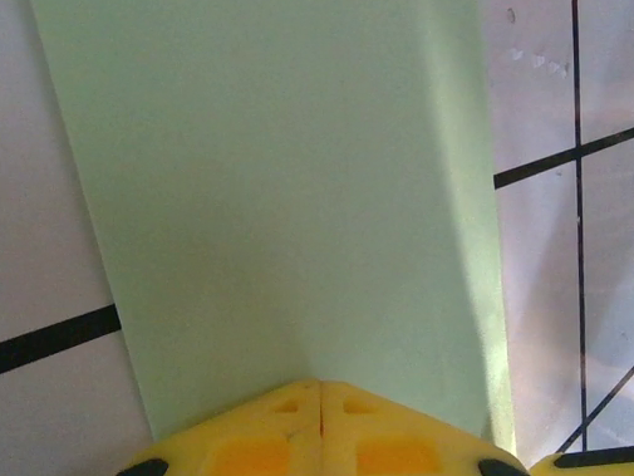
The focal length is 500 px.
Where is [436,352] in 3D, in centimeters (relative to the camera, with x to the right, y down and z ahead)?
(2.9, 2.8, 12.1)

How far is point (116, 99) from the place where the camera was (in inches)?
2.65

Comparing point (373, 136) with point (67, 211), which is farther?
point (373, 136)

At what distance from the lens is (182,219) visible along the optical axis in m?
0.08

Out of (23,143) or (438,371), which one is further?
(438,371)

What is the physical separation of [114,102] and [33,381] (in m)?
0.04

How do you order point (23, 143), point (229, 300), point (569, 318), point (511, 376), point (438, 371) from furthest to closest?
point (569, 318)
point (511, 376)
point (438, 371)
point (229, 300)
point (23, 143)

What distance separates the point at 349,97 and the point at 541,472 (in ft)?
0.38

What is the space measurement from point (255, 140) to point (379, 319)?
1.89 inches

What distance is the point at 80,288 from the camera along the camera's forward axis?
2.65 inches

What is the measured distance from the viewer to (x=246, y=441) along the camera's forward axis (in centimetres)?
7.2

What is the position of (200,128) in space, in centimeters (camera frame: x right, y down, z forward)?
(-1.8, -1.7, 7.6)

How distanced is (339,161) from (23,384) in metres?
0.06

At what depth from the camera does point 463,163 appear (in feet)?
0.40

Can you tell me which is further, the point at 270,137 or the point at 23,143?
the point at 270,137

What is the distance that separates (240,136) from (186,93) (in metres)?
0.01

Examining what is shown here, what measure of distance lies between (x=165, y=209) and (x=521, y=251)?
0.351 ft

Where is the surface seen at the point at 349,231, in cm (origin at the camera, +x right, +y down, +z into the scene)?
(0.6, -0.1, 9.8)

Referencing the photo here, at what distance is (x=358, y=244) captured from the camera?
10.0cm

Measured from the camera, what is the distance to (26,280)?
0.207ft

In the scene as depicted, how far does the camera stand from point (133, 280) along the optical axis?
7.2 centimetres

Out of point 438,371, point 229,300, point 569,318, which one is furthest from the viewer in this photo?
point 569,318

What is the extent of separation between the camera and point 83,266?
6.7 centimetres
